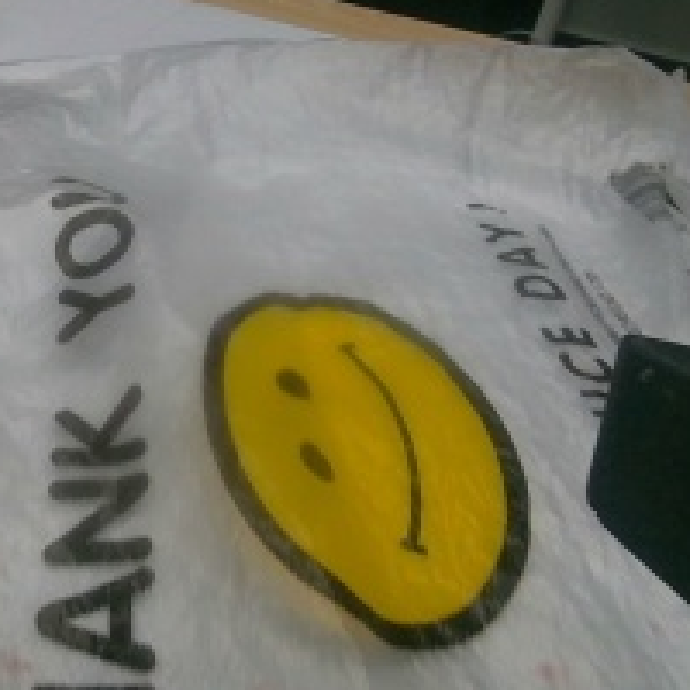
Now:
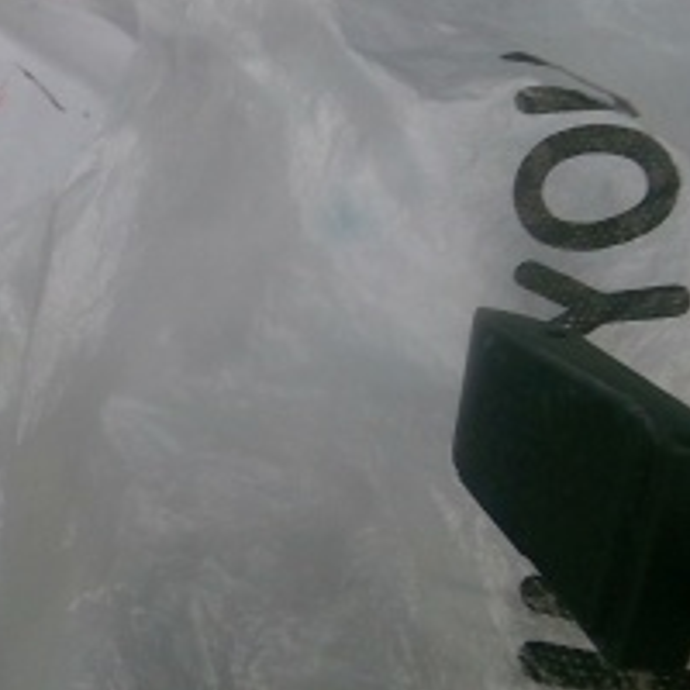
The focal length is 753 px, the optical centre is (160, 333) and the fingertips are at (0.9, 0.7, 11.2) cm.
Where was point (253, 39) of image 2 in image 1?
out of view
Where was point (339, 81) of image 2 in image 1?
out of view
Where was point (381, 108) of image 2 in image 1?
out of view
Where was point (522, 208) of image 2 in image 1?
[60, 261]
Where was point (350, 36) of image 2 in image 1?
out of view
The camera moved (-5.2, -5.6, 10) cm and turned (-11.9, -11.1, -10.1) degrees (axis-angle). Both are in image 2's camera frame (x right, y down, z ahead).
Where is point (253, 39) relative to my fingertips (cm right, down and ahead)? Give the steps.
Same point in image 1: out of view, so can't triangulate
Depth by eye ≈ 20.0 cm
Right of the camera = (x - centre x) × depth / focal length = (253 - 160) × 20.0 / 753 = 2.5 cm
Down from the camera = (y - centre y) × depth / focal length = (39 - 333) × 20.0 / 753 = -7.8 cm
From the fingertips = (right, down, depth) - fingertips = (2.5, -7.8, 20.0) - (0.9, 0.7, 11.2) = (1.6, -8.5, 8.8) cm
Between the fingers? no
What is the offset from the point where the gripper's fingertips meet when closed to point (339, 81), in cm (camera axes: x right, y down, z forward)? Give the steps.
Same point in image 1: out of view, so can't triangulate
Depth by eye ≈ 18.9 cm
Right of the camera = (x - centre x) × depth / focal length = (339 - 160) × 18.9 / 753 = 4.5 cm
Down from the camera = (y - centre y) × depth / focal length = (81 - 333) × 18.9 / 753 = -6.3 cm
From the fingertips = (right, down, depth) - fingertips = (4.5, -6.3, 18.9) - (0.9, 0.7, 11.2) = (3.6, -7.0, 7.7) cm
Between the fingers? no
